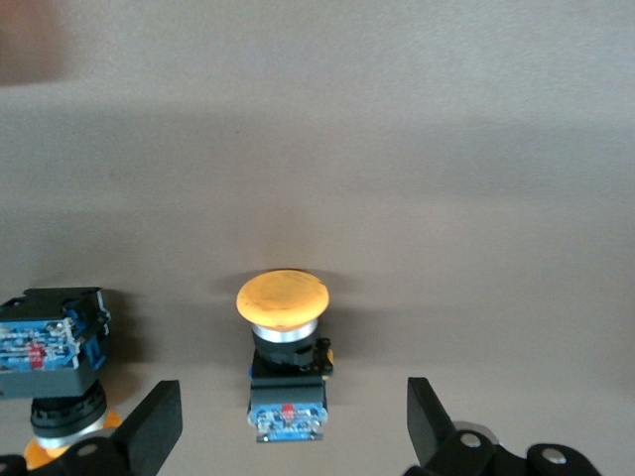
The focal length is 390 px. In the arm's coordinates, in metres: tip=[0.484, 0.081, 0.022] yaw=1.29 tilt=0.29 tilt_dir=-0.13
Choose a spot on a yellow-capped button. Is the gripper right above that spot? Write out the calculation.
Yellow-capped button: at (283, 342)
Spot straight below the gripper: (296, 381)
Offset right in the image ≈ -0.005 m
Offset up in the image ≈ 0.020 m
Image right, in the arm's axes = (cos(yaw), sin(yaw)) = (cos(1.29), sin(1.29)) = (0.277, 0.961)
Image up, in the arm's axes = (-sin(yaw), cos(yaw)) = (-0.961, 0.277)
Move = offset right * image right + offset up * image up = -0.005 * (0.277, 0.961) + 0.020 * (-0.961, 0.277) = (-0.021, 0.001) m
Target = tip + move = (0.484, 0.081) + (-0.021, 0.001) = (0.463, 0.082) m
Distance to move = sqrt((-0.021)^2 + 0.001^2) = 0.021 m
Lined up (within 0.02 m)? 0.021 >= 0.02, so no
